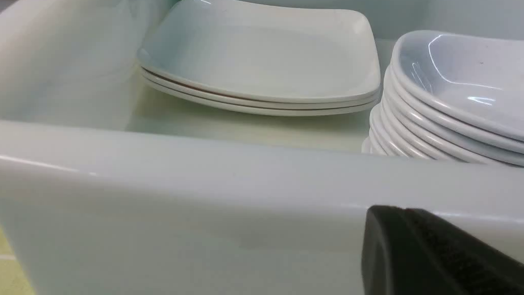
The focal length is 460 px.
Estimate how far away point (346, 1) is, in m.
0.615
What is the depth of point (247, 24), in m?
0.577
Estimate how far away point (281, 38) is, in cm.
55.5
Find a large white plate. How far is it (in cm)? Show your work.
Position in the image: (241, 49)
Edge pixels: (149, 37), (378, 63)
Apparent size = √((378 - 149)² + (63 - 37)²) = 230 px
Physical size ≈ 23.8 cm
Depth = focal length · physical size / apparent size = 460 · 23.8 / 230 = 47.6 cm
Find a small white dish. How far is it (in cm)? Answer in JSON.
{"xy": [220, 105], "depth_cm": 42.8}
